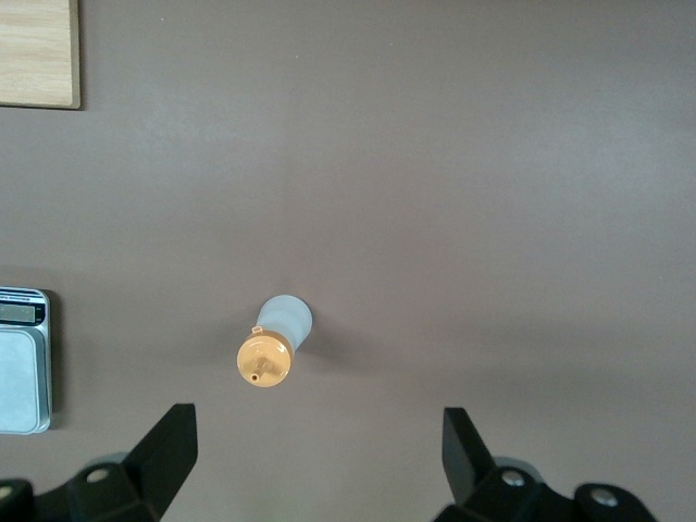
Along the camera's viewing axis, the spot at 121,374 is 59 centimeters out.
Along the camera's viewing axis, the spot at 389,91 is 52 centimeters out.
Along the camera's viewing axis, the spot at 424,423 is 58 centimeters out.
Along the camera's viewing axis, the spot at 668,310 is 55 centimeters out.
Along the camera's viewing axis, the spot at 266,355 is 41 centimeters out.
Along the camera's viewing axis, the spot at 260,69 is 53 centimeters out.
